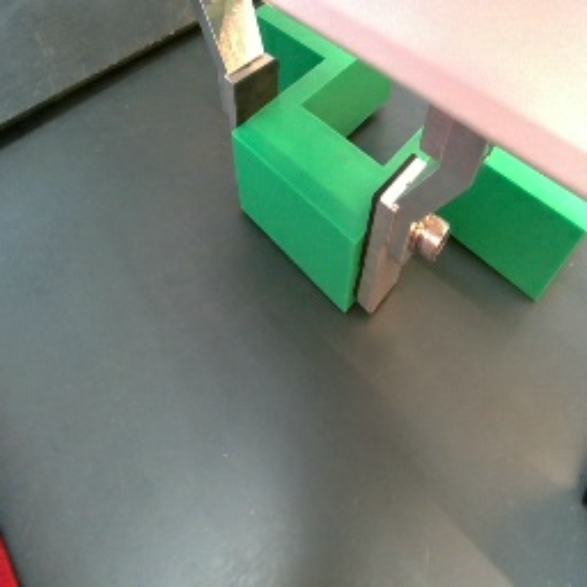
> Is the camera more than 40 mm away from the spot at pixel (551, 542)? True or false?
true
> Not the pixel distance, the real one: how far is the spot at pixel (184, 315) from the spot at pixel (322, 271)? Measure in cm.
5.5 cm or so.
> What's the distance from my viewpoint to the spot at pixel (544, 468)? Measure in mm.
Roughly 108 mm.
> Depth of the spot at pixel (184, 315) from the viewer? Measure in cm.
About 13.9 cm from the camera.
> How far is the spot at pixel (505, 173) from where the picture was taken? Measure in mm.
It's 138 mm away.
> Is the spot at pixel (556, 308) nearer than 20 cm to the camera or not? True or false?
true
